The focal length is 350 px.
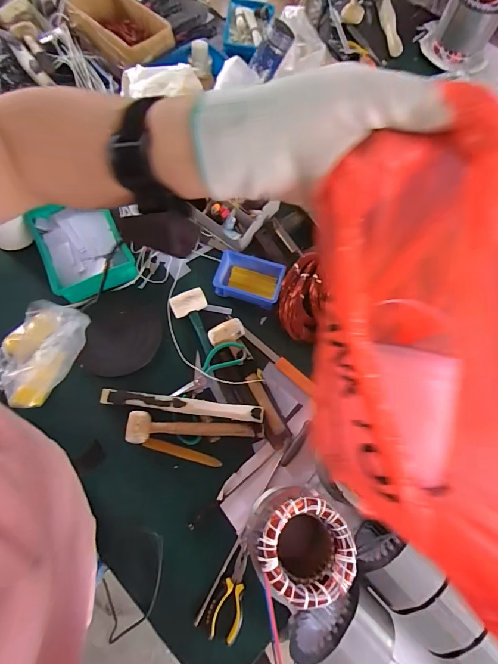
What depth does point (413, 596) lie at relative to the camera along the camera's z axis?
524mm

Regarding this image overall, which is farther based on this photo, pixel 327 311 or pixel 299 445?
pixel 299 445

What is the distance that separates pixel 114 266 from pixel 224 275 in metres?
0.243

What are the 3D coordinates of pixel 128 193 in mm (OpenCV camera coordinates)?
(-92, -106, 265)

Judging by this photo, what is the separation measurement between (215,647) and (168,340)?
1.839ft

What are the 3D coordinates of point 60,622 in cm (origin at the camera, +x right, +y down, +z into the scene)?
(-16.0, 24.6, 29.3)

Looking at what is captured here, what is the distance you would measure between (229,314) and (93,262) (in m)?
0.319

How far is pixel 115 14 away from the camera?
0.937 meters

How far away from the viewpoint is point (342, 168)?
0.208m

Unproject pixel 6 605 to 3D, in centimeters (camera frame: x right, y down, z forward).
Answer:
(-15.3, 17.3, 21.8)

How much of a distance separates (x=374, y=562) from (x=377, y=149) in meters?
0.599

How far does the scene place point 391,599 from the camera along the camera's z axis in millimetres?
551

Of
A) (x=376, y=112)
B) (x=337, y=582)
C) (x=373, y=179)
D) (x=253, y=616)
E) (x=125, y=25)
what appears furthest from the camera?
(x=125, y=25)

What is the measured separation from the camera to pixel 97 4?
0.939 metres

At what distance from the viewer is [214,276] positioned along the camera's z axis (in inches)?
31.97

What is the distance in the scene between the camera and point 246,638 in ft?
1.960

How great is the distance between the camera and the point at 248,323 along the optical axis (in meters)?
0.801

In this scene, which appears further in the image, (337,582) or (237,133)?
(337,582)

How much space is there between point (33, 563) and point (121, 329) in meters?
0.553

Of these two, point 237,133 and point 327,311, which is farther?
point 327,311

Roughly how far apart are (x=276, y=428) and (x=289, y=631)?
1.078ft

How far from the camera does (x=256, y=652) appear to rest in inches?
23.01

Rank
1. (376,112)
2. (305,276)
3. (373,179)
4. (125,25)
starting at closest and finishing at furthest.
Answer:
(376,112)
(373,179)
(305,276)
(125,25)
